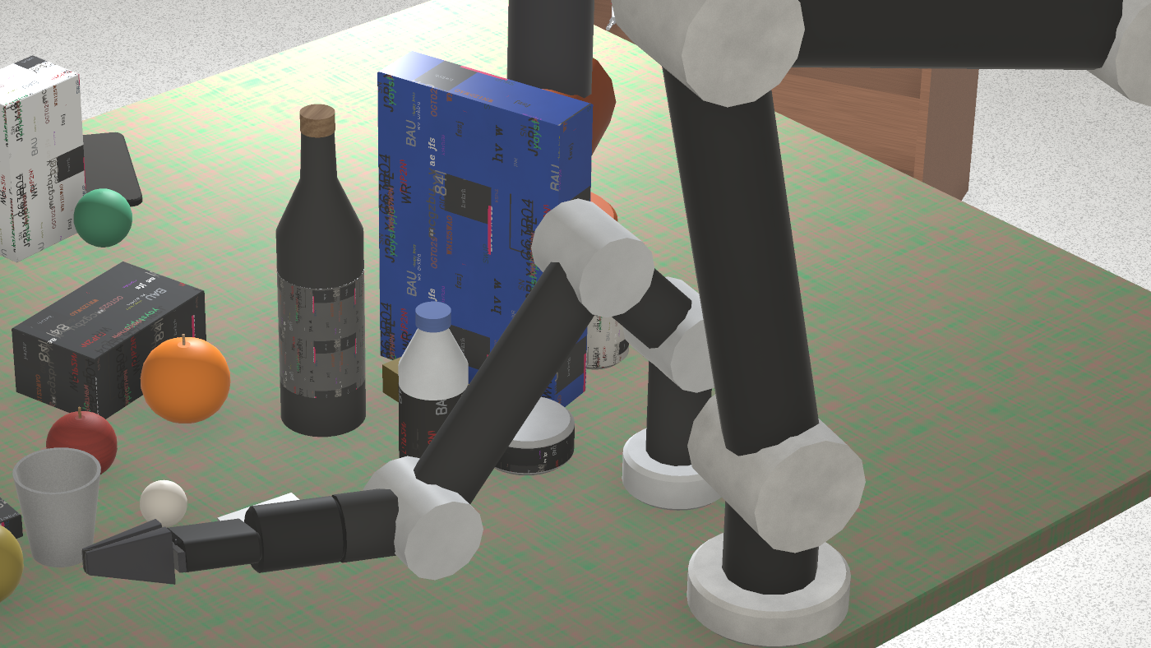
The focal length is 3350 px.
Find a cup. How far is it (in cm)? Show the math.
Pixel: (58, 503)
Edge pixels: (47, 565), (59, 447)
Span in the image = sqrt((59 - 47)^2 + (565 - 447)^2) = 119 px
Real span ≈ 9.9 cm
Distance from the camera = focal length * real span / span in the image = 3350 * 9.9 / 119 = 278.7 cm
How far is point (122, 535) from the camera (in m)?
2.630
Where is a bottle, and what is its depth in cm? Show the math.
Pixel: (321, 292)
Edge pixels: (277, 270), (363, 269)
Span in the image = sqrt((363 - 277)^2 + (270 - 269)^2) = 86 px
Real span ≈ 7.4 cm
Distance from the camera = focal length * real span / span in the image = 3350 * 7.4 / 86 = 288.3 cm
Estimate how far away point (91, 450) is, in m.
2.864
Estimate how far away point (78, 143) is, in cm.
324.1
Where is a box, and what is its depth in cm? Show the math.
Pixel: (103, 339)
Edge pixels: (24, 394), (199, 288)
Span in the image = sqrt((199 - 24)^2 + (394 - 288)^2) = 205 px
Real span ≈ 18.5 cm
Distance from the camera = focal length * real span / span in the image = 3350 * 18.5 / 205 = 302.3 cm
